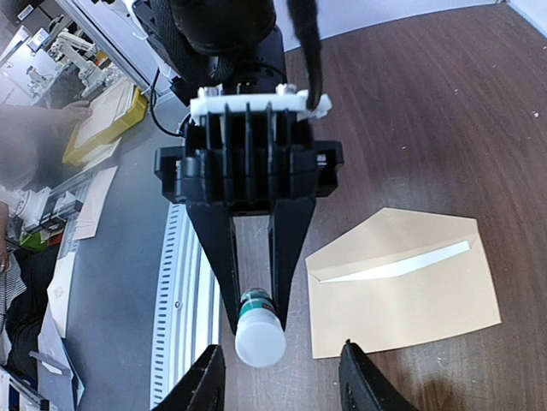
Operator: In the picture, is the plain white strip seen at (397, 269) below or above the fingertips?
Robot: The plain white strip seen at (397, 269) appears above the fingertips in the picture.
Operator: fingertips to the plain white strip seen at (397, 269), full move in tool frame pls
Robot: Measured from the fingertips in the end effector's frame, the plain white strip seen at (397, 269) lies 5.4 inches right, 4.3 inches down and 7.6 inches forward.
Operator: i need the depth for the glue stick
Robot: The glue stick sits about 4.0 inches away.
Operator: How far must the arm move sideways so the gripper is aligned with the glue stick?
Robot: 0.3 inches left to line up with the glue stick.
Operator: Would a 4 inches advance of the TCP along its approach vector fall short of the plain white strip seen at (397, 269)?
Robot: Yes.
